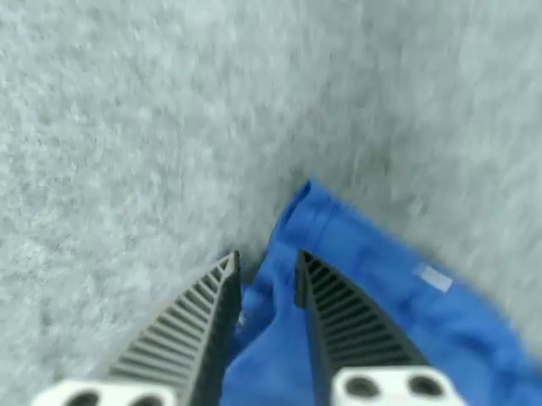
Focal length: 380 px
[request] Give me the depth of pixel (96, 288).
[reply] Roughly 19 cm
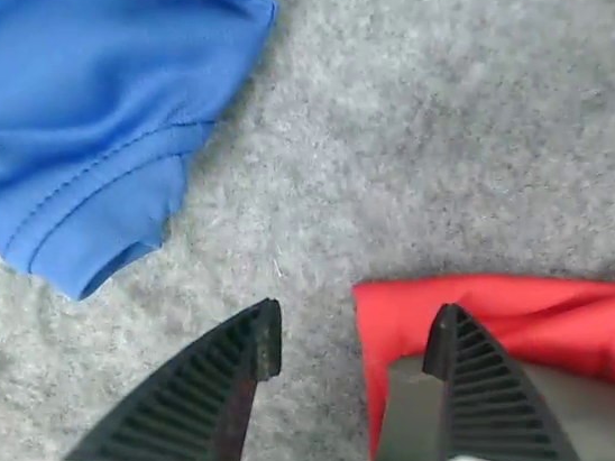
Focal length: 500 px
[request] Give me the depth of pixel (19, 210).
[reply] Roughly 14 cm
